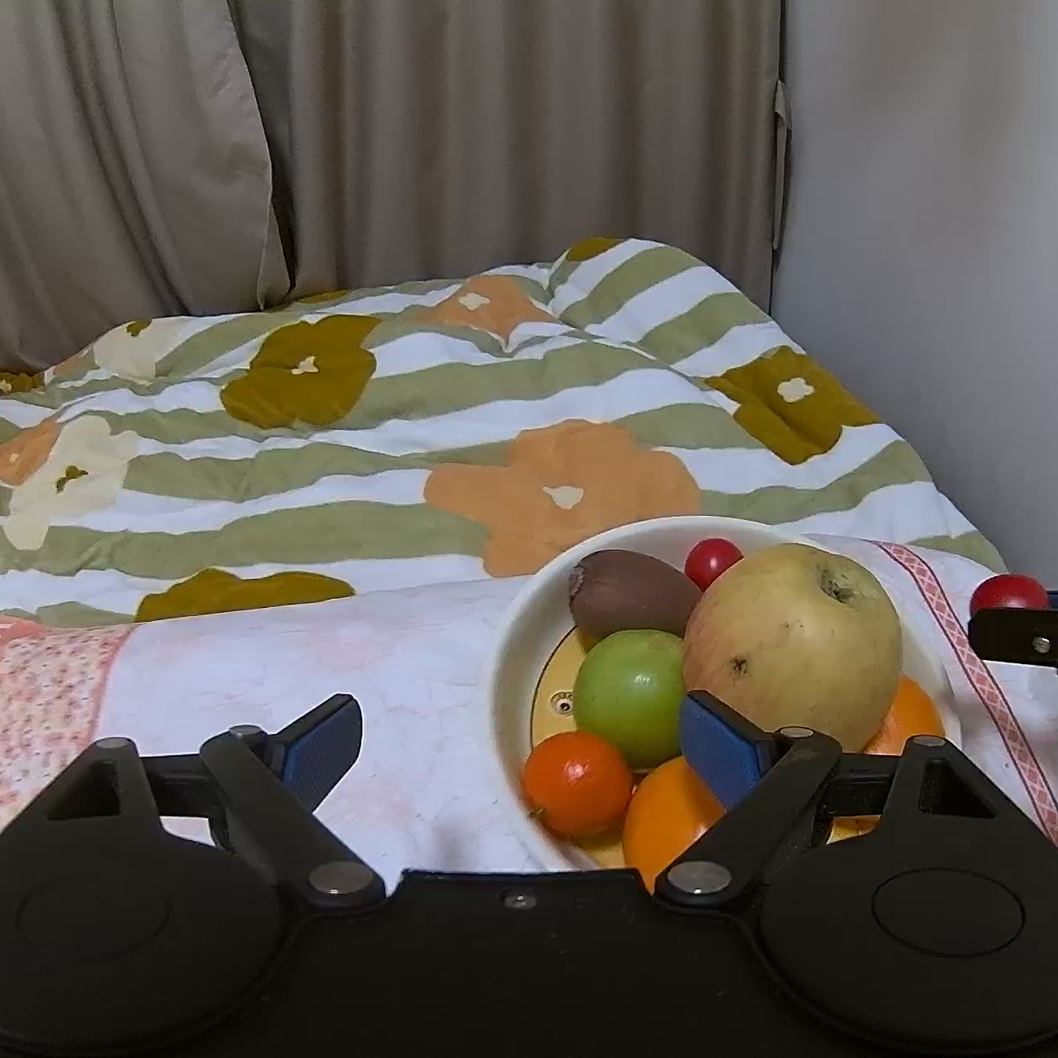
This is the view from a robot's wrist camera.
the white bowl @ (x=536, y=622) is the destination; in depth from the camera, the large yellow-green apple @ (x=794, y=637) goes farther
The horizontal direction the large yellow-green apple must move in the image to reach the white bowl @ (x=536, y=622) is left.
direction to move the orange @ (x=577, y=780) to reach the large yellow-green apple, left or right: right
